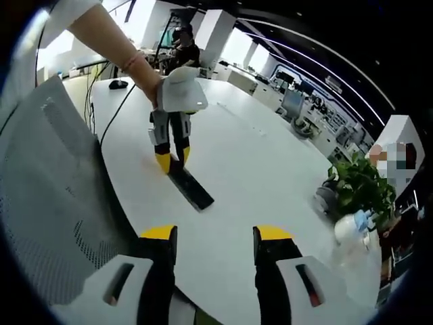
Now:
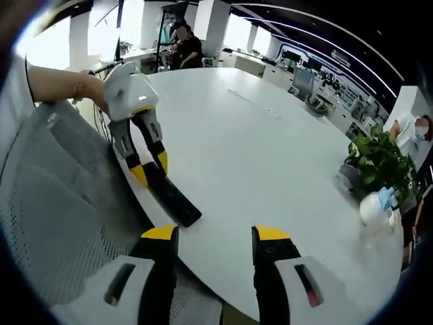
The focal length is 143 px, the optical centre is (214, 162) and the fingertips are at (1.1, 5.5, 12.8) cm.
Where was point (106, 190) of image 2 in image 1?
[86, 182]
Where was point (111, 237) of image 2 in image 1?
[86, 234]
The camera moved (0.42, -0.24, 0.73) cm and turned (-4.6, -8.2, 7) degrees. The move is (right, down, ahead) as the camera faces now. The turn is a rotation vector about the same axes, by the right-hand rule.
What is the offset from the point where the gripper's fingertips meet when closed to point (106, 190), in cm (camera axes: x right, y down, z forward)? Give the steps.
In image 1: (86, 182)
Lens distortion: too large to triangulate
Depth ≈ 21.9 cm
Right of the camera ≈ -21.3 cm
Down from the camera ≈ 5.6 cm
Offset = (right, down, depth) − fingertips = (-21.3, 5.6, 21.9) − (1.1, 5.5, 12.8) = (-22.4, 0.1, 9.1) cm
Would the fingertips close on that exact spot? no
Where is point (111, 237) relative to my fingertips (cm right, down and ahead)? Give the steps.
In image 1: (86, 234)
Lens distortion: too large to triangulate
Depth ≈ 16.7 cm
Right of the camera ≈ -17.0 cm
Down from the camera ≈ 12.5 cm
Offset = (right, down, depth) − fingertips = (-17.0, 12.5, 16.7) − (1.1, 5.5, 12.8) = (-18.1, 7.0, 3.9) cm
Would the fingertips close on that exact spot? no
